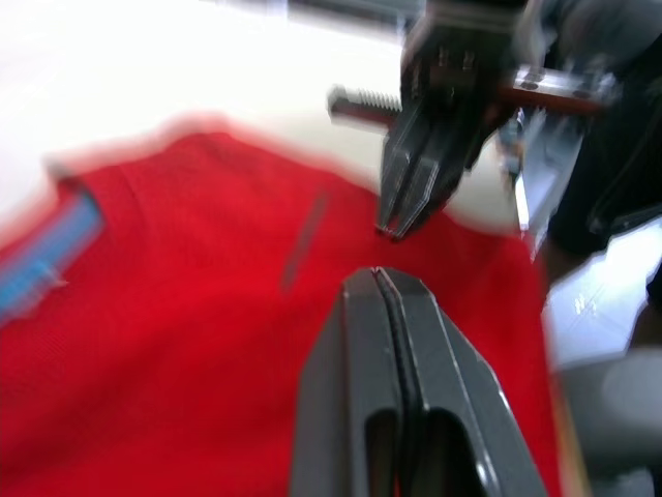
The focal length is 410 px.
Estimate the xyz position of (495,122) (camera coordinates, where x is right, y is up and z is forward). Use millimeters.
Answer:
(74, 55, 178)

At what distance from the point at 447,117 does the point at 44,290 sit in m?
0.185

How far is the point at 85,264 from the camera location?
18.6 centimetres

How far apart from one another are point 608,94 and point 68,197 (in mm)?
259

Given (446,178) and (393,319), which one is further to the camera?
(446,178)

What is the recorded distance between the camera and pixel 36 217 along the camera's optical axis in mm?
200

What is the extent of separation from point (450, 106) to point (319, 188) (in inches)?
4.13

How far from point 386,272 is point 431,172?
0.271ft

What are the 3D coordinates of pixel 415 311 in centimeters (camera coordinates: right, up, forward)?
(1.5, -1.1, 7.2)

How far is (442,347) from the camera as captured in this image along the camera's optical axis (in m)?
0.066

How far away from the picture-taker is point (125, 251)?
0.197 metres

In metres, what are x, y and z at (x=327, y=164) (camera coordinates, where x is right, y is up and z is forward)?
(-0.002, 0.058, 0.281)

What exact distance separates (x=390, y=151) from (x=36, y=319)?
15.6cm

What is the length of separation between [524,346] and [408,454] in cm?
14.5

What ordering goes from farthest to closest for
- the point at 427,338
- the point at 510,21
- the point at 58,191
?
the point at 58,191
the point at 510,21
the point at 427,338

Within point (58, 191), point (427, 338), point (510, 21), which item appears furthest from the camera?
point (58, 191)

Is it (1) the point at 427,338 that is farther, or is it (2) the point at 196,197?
(2) the point at 196,197

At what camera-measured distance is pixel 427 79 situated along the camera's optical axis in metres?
0.172

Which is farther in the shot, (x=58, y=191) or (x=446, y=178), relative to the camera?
(x=58, y=191)

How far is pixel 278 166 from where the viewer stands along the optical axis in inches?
10.72

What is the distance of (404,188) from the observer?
15.8cm

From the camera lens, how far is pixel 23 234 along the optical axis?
19.0 centimetres

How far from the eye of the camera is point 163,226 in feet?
0.696
